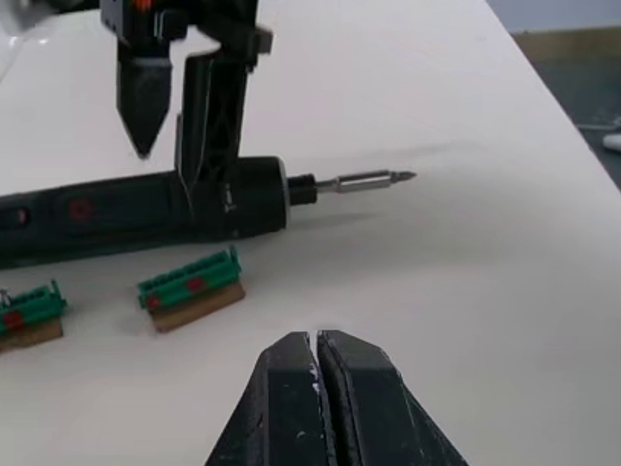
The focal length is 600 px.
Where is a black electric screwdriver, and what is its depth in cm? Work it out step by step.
Pixel: (138, 213)
Edges: (169, 171), (180, 242)
Span in the image = √((180 − 169)² + (242 − 171)²) = 72 px
True span ≈ 3.5 cm
Depth = focal length × true span / span in the image = 600 × 3.5 / 72 = 29.2 cm
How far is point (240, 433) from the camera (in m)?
0.069
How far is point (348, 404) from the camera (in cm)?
7.1
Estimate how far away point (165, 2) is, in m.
0.219
